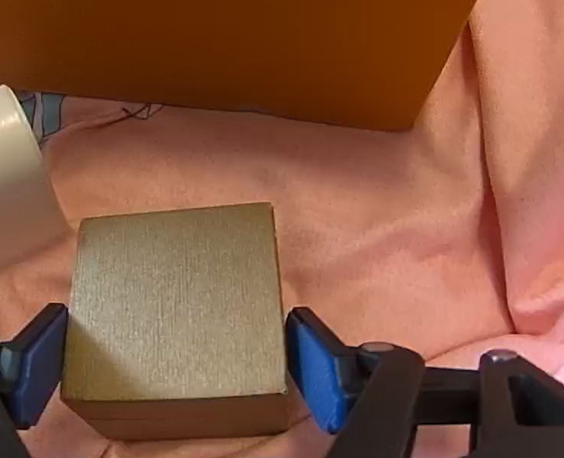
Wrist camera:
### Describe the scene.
A gripper with blue pads on its black fingers is positioned around a gold-coloured box on wrinkled pink fabric. A large orange-brown object is at the top of the view. Part of a pale, rounded object shows at the left edge.

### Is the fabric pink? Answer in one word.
Yes

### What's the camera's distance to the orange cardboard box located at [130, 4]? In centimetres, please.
16.4 centimetres

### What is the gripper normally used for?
It is used for grasping and holding objects.

